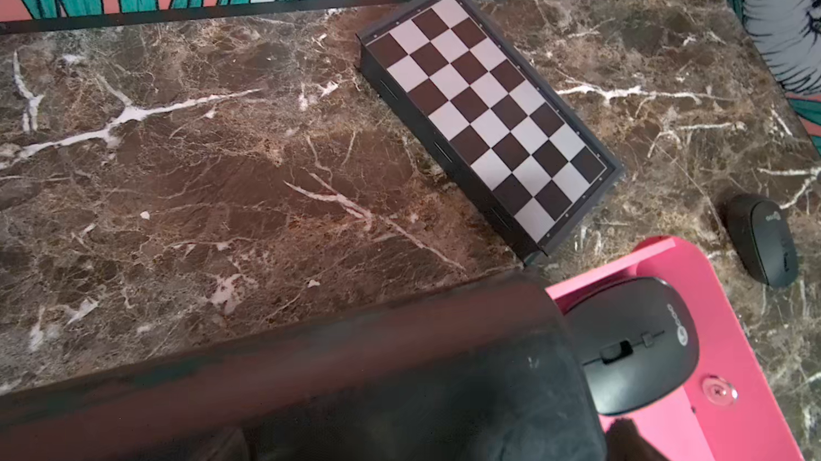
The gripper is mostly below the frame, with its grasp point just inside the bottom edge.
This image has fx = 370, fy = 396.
Give me the range from the camera to the black mouse at <634, 332>. Answer in centimeters. -> 18.3
Determine the left-right offset of the black mouse at <634, 332> from the fingertips. Answer in centimeters. Count right as positive. -> 10.4
